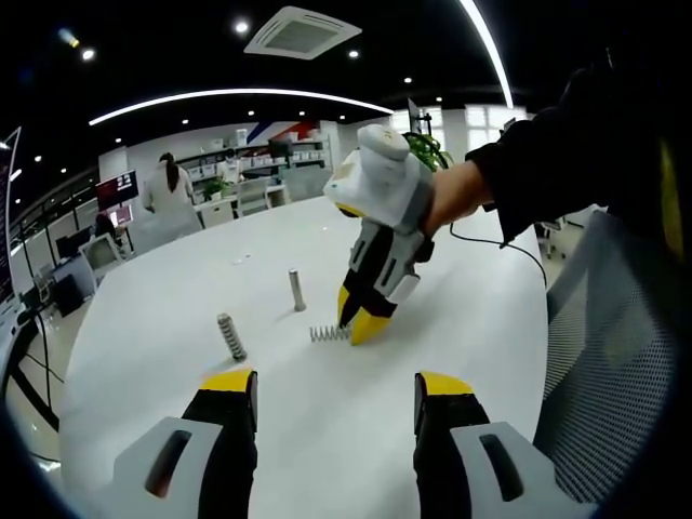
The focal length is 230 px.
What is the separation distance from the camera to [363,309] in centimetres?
22.0

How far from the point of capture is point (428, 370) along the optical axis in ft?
0.62

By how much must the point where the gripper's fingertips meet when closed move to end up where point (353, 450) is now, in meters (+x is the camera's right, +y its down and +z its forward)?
(0.005, 0.074, 0.013)

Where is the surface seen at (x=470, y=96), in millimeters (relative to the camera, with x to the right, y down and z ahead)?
(2964, -3936, 3454)

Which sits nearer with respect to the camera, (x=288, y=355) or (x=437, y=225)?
(x=437, y=225)

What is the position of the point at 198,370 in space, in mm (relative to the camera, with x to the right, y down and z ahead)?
(-161, 114, 203)

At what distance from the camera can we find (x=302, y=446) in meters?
0.13

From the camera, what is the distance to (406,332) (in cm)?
24.4

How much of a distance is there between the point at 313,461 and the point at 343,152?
722.6 cm

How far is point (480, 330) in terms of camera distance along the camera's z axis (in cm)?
22.5

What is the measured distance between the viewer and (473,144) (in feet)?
13.17

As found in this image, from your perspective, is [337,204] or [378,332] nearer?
[337,204]

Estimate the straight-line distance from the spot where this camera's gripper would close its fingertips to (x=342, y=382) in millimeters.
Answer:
88

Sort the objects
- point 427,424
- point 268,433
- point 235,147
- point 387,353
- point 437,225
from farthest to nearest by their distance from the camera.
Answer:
1. point 235,147
2. point 387,353
3. point 437,225
4. point 268,433
5. point 427,424

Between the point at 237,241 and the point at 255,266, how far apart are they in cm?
26.0

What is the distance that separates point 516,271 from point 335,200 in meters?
0.36

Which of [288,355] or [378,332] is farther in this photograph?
[378,332]

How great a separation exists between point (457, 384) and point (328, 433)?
0.372ft

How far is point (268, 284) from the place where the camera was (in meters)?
0.38

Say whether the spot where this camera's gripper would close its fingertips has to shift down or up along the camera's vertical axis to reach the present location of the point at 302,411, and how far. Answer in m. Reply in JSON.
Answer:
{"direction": "down", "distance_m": 0.061}

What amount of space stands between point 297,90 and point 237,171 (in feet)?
6.67

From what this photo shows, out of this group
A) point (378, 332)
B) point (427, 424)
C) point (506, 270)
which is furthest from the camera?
point (506, 270)

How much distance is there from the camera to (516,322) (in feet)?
0.72

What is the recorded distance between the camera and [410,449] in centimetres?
12.3

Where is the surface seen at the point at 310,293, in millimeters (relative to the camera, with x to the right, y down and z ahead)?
(-45, 37, 341)

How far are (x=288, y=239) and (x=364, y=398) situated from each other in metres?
0.51

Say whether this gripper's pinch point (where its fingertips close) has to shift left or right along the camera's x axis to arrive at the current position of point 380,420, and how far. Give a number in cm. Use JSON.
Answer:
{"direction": "right", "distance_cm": 2.7}
